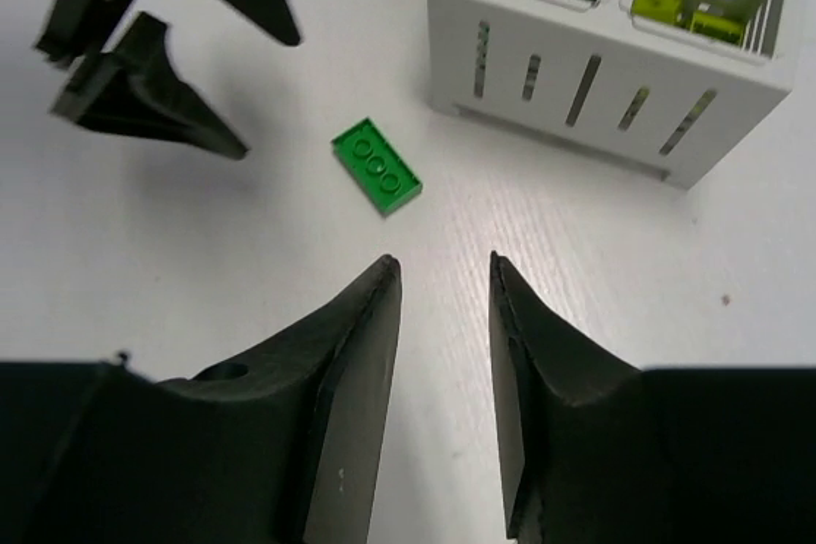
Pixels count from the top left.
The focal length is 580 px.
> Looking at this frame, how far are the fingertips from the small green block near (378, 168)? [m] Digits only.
0.249
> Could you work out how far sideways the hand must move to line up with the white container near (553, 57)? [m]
right 0.051
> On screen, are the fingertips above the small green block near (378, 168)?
Nope
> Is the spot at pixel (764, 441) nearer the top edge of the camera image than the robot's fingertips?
Nope
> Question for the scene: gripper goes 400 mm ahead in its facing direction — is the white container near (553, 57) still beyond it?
Nope
